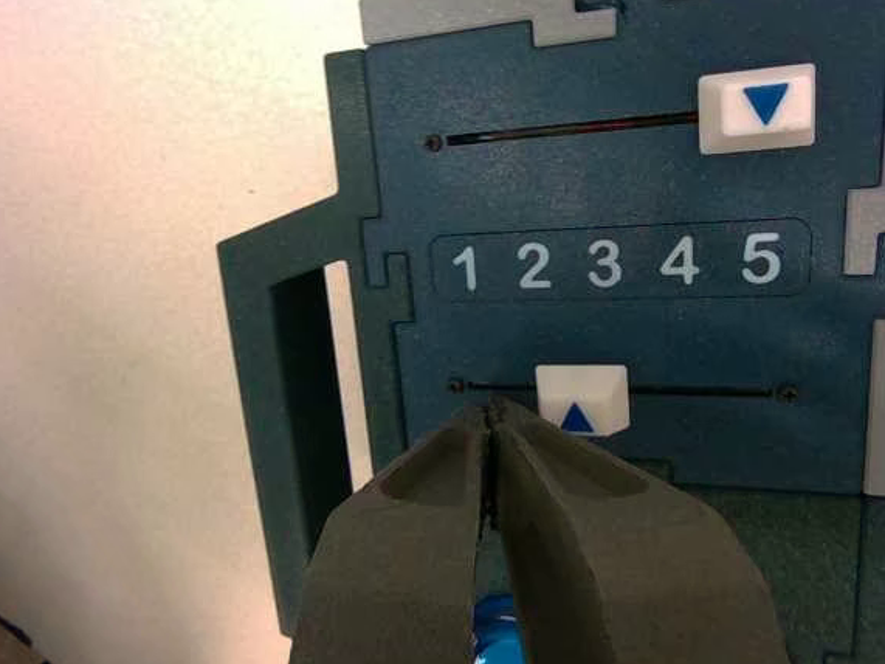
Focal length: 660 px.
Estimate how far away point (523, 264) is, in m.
0.14
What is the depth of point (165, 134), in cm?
26.4
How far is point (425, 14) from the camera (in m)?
0.14
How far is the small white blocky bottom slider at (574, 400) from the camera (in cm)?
13.9
